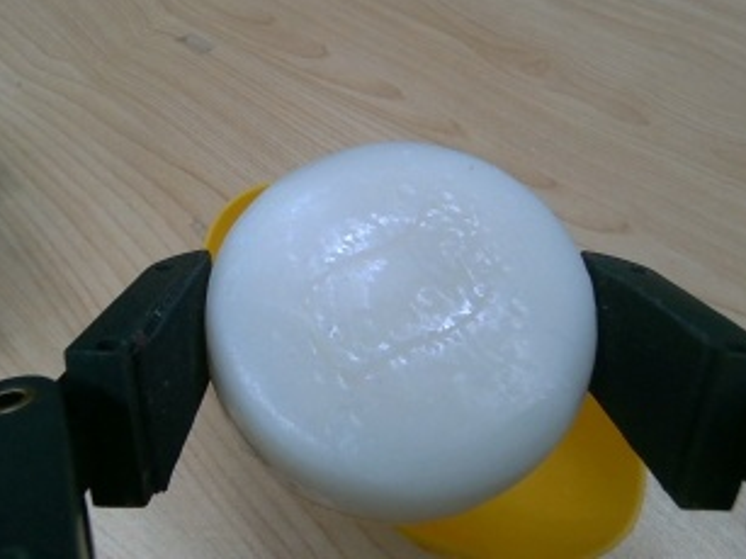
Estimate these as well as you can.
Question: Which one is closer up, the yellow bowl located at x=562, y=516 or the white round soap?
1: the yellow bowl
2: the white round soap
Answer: 2

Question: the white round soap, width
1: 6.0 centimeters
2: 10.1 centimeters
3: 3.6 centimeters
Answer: 1

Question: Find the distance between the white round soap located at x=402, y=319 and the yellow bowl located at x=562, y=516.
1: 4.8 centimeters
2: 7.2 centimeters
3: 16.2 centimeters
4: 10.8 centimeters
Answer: 2

